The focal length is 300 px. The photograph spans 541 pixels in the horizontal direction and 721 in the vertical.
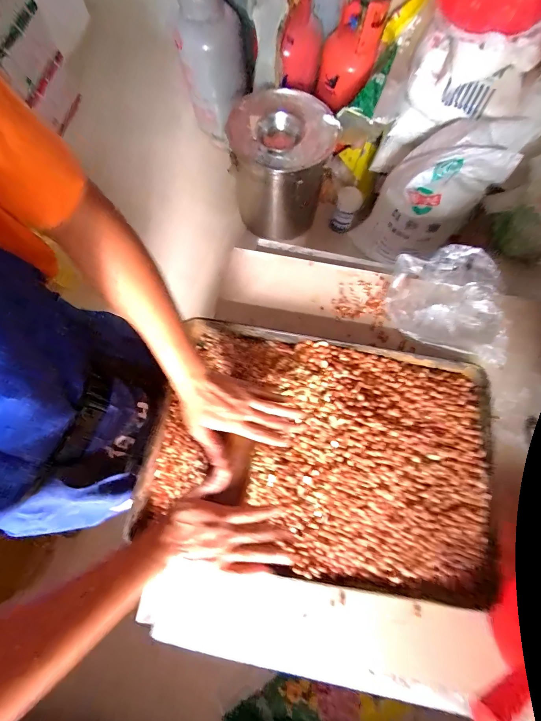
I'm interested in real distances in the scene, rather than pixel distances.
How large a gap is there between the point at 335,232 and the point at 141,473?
1605mm

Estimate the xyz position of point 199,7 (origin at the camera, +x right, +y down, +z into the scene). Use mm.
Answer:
(-238, -1181, 999)

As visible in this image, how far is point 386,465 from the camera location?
1.614ft

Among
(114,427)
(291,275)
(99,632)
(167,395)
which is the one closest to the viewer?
(99,632)

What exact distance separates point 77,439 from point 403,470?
48.9 cm

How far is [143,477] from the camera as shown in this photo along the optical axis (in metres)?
0.496

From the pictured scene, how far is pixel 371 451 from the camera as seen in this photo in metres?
0.491

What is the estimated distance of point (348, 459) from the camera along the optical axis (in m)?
0.487

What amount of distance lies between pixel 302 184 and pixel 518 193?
3.515 feet

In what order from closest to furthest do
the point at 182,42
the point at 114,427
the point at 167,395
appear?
the point at 114,427, the point at 167,395, the point at 182,42

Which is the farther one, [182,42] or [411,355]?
[182,42]

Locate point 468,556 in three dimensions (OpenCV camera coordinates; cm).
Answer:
(31.8, 31.5, 47.9)

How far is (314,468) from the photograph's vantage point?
49.9 cm

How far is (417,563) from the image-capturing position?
18.52 inches

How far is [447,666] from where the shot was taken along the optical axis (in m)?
0.440

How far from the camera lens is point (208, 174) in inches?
65.78

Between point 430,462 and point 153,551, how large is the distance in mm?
453

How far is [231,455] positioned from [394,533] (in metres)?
0.294

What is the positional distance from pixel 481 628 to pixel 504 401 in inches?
14.64

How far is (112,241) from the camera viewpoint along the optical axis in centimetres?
33.9

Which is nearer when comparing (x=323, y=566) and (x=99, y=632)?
(x=99, y=632)

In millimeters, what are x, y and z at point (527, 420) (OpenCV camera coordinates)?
(500, 116, 580)

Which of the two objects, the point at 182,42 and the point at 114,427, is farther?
the point at 182,42
